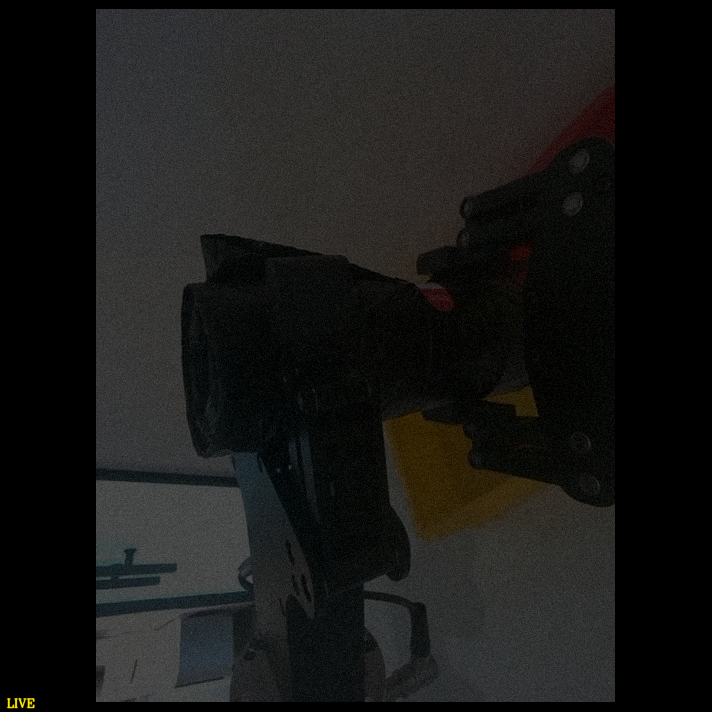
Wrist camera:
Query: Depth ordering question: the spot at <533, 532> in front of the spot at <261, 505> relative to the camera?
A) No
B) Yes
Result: A) No
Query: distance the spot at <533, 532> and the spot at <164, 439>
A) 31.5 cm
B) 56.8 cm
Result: B) 56.8 cm
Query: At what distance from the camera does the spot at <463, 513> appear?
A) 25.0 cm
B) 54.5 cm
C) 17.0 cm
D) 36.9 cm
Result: D) 36.9 cm
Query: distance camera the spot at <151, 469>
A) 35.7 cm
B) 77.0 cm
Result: B) 77.0 cm
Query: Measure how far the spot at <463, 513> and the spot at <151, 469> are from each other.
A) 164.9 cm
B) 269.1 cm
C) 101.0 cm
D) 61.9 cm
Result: D) 61.9 cm
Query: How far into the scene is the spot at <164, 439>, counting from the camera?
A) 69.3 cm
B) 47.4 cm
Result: A) 69.3 cm
